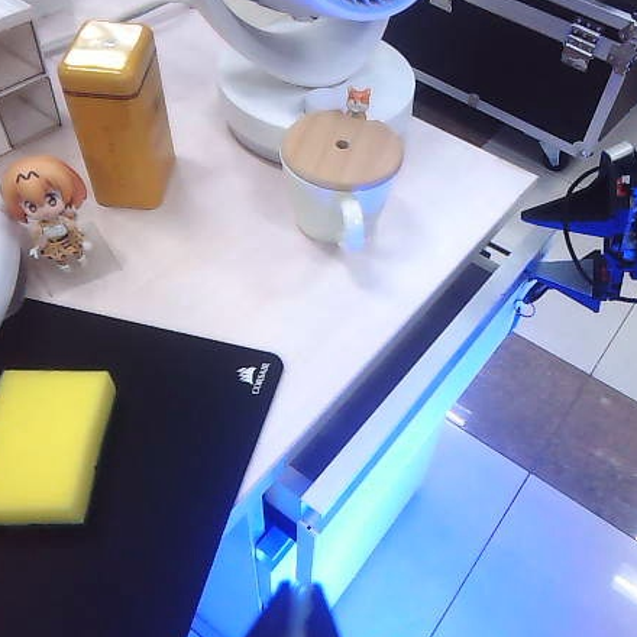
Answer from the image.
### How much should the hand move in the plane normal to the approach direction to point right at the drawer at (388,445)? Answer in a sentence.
The gripper should go 0.02 m to the right and 0.24 m down.

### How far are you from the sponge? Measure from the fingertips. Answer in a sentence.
The separation between the fingertips and the sponge measures 0.37 m.

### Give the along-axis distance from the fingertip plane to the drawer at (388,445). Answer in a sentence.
The forward distance from the fingertips along the approach axis to the drawer is 0.33 m.

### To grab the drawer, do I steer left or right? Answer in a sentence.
To grasp the drawer, the jaws have to slide right.

